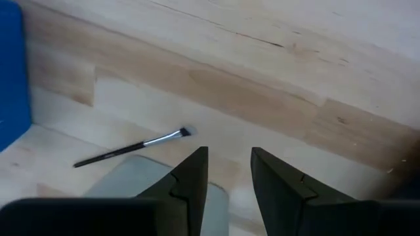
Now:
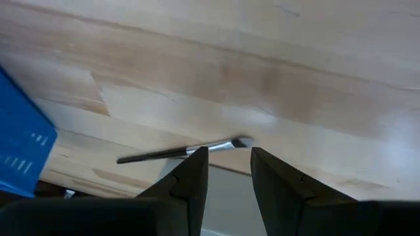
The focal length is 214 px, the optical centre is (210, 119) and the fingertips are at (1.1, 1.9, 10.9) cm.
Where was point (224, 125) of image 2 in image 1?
[177, 116]
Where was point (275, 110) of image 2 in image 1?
[217, 105]
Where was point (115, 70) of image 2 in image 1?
[113, 65]
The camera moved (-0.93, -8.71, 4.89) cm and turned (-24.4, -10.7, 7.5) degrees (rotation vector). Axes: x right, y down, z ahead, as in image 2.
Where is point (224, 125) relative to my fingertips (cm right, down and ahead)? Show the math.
Same point in image 1: (177, 116)
Lens distortion: small
With the camera's turn undone = (177, 116) rotated by (24.4, 10.7, -7.5) degrees = (210, 21)
Parallax in y = 21 - 125 = -104 px
Pixels from centre = 21 - 119 = -98 px
Depth = (focal length * move down - pixels from centre * move ahead) / parallax = (214 * (-8.71) - (-98) * 4.89) / (-104) = (-1863.94 - (-479.22)) / (-104) = -1384.72 / (-104) = 13.3 cm
Right of the camera = (x - centre x) * depth / focal length = (224 - 210) * 13.3 / 214 = 0.9 cm
Down from the camera = (y - centre y) * depth / focal length = (125 - 119) * 13.3 / 214 = 0.4 cm
From the fingertips = (right, down, depth) - fingertips = (0.9, 0.4, 13.3) - (1.1, 1.9, 10.9) = (-0.2, -1.5, 2.4) cm
Is that point where the fingertips would close? no
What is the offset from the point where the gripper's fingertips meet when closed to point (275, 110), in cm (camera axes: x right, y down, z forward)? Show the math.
Same point in image 1: (217, 105)
Lens distortion: small
With the camera's turn undone = (217, 105) rotated by (24.4, 10.7, -7.5) degrees = (253, -1)
Parallax in y = -1 - 110 = -111 px
Pixels from centre = -1 - 119 = -120 px
Depth = (focal length * move down - pixels from centre * move ahead) / parallax = (214 * (-8.71) - (-120) * 4.89) / (-111) = (-1863.94 - (-586.8)) / (-111) = -1277.14 / (-111) = 11.5 cm
Right of the camera = (x - centre x) * depth / focal length = (275 - 210) * 11.5 / 214 = 3.5 cm
Down from the camera = (y - centre y) * depth / focal length = (110 - 119) * 11.5 / 214 = -0.5 cm
From the fingertips = (right, down, depth) - fingertips = (3.5, -0.5, 11.5) - (1.1, 1.9, 10.9) = (2.4, -2.4, 0.6) cm
Is that point where the fingertips would close? no
